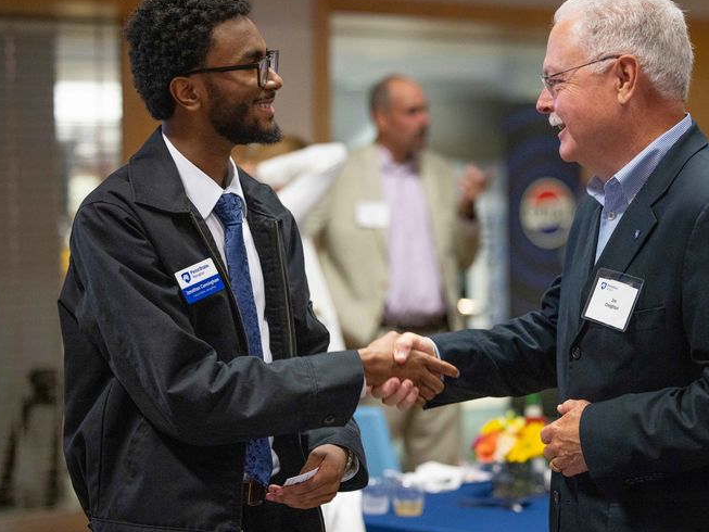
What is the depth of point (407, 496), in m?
3.133
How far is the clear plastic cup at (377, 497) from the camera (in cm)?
317.6
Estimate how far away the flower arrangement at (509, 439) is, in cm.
335.4
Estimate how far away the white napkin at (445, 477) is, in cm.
354.5
